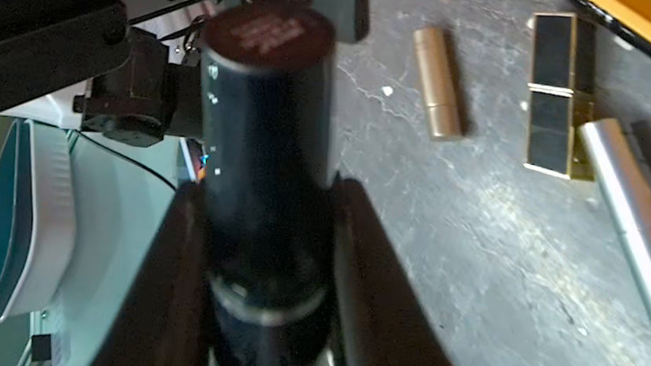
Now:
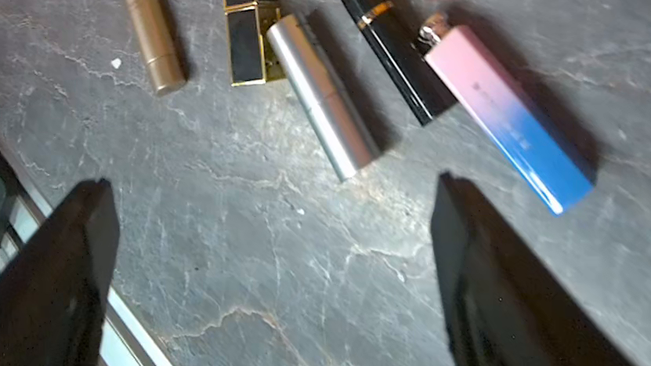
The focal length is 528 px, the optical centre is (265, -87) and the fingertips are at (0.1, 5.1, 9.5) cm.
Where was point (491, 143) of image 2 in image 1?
out of view
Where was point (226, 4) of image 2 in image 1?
[531, 79]
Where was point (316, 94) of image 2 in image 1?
[638, 219]
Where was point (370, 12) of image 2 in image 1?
out of view
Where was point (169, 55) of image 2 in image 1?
[450, 105]
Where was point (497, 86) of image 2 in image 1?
out of view
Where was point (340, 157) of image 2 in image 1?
out of view
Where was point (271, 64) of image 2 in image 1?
[577, 162]
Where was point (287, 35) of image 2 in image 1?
[608, 140]
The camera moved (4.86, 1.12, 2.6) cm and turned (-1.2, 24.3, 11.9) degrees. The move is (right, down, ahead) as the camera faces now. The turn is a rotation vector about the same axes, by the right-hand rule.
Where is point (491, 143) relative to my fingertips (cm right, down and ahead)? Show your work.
In image 1: out of view, so can't triangulate
Depth by eye ≈ 22.7 cm
Right of the camera ≈ 9.7 cm
Down from the camera ≈ 9.3 cm
From the fingertips = (right, down, depth) - fingertips = (9.7, 9.3, 22.7) - (0.1, 5.1, 9.5) = (9.6, 4.2, 13.2) cm
Would closing now pinch that exact spot? no
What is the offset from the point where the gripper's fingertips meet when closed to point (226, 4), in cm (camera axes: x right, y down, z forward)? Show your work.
In image 1: (531, 79)
Lens distortion: small
With the camera's turn undone = (531, 79) rotated by (1.2, -24.3, -11.9) degrees = (311, 19)
Shift in x = 311 - 226 = 85 px
Pixels from centre = 311 - 265 = 46 px
Depth = (focal length × move right - pixels from centre × move ahead) / shift = (528 × 4.86 - 46 × 2.6) / 85 = (2566.08 - 119.6) / 85 = 2446.48 / 85 = 28.8 cm
Right of the camera ≈ -2.2 cm
Down from the camera ≈ 4.6 cm
From the fingertips = (right, down, depth) - fingertips = (-2.2, 4.6, 28.8) - (0.1, 5.1, 9.5) = (-2.3, -0.5, 19.3) cm
Would closing now pinch that exact spot? no
